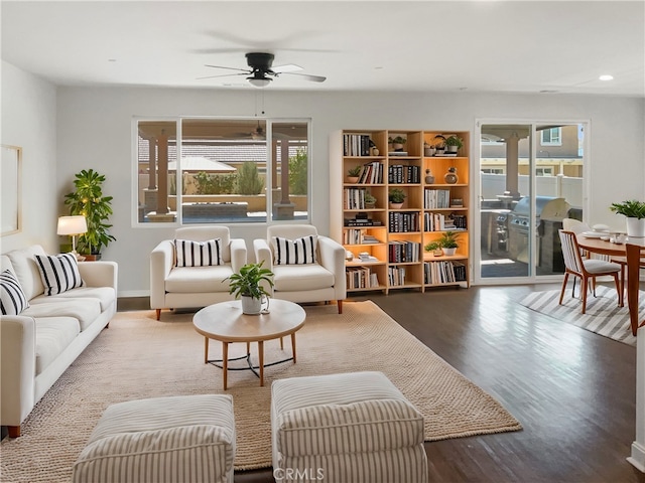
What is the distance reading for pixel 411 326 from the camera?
5.16 metres

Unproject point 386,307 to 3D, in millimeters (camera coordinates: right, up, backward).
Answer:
(727, -750, -5965)

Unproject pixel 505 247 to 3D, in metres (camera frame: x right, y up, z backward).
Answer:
(2.59, -0.08, -7.42)

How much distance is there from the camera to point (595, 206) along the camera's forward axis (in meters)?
7.57

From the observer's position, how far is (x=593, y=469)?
2.53m

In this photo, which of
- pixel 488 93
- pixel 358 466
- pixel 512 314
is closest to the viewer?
pixel 358 466

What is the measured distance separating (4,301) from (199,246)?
2472 mm

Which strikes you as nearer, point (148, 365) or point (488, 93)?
point (148, 365)

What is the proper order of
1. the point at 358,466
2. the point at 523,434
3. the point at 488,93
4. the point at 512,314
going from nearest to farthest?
the point at 358,466 < the point at 523,434 < the point at 512,314 < the point at 488,93

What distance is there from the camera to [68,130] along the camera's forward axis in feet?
20.7

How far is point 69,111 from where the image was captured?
6.30 metres

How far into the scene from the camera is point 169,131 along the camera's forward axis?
21.9 ft

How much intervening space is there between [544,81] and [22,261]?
5.81 metres

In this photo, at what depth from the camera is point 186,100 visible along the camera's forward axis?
6.57m

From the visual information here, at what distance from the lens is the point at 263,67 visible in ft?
15.6

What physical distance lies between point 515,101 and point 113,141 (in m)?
5.31

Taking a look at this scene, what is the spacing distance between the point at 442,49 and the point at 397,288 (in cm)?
315

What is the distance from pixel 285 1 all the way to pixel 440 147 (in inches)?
155

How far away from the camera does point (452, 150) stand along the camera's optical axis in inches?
269

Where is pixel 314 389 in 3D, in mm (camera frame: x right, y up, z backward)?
(-35, -694, -2453)

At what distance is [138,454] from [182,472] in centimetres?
18

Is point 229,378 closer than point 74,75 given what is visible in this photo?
Yes

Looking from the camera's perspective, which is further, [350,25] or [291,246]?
[291,246]
